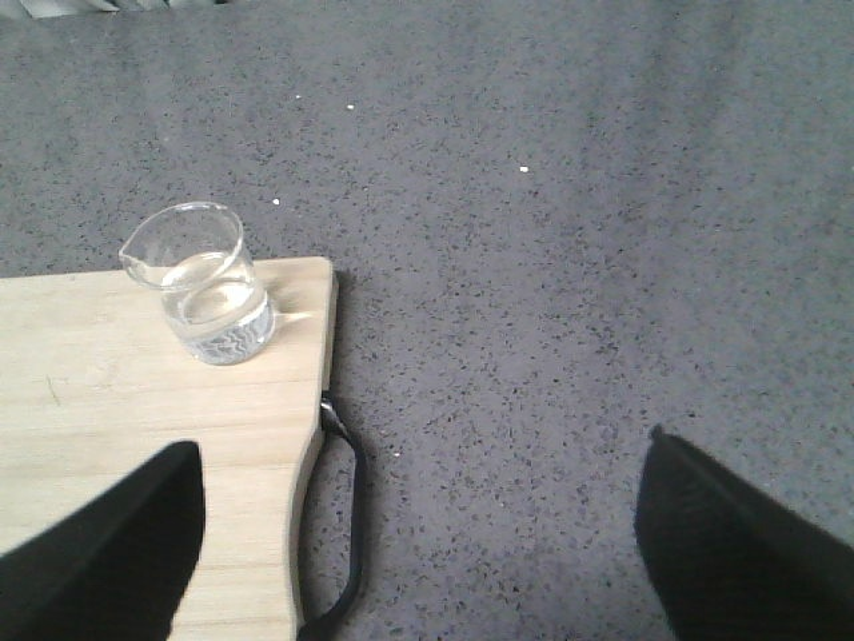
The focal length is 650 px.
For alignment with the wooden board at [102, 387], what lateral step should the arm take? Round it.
Left 15 centimetres.
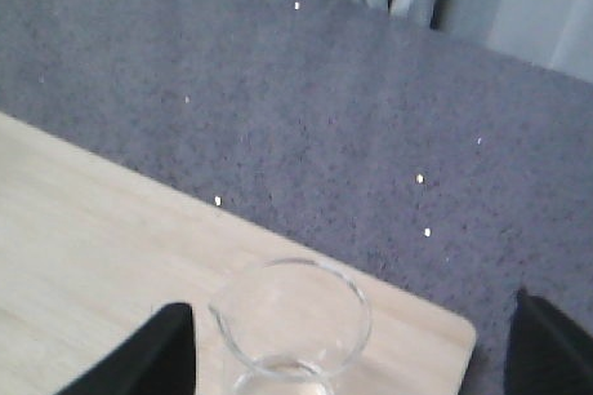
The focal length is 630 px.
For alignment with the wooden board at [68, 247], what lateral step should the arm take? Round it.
Left 13 centimetres.
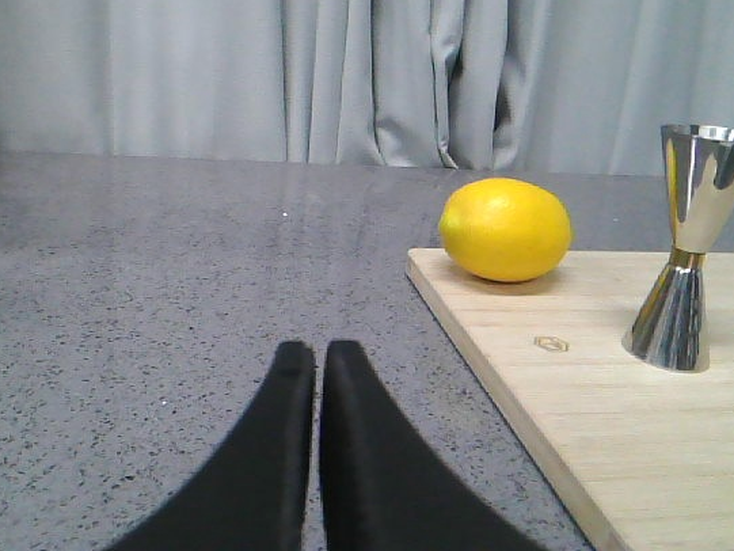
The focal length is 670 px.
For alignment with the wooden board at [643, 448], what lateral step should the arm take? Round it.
Right 13 centimetres.
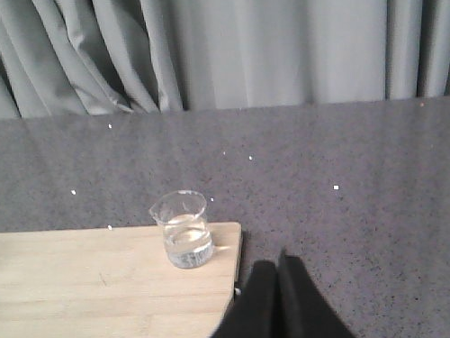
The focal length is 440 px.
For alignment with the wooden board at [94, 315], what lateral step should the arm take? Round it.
Left 16 centimetres.
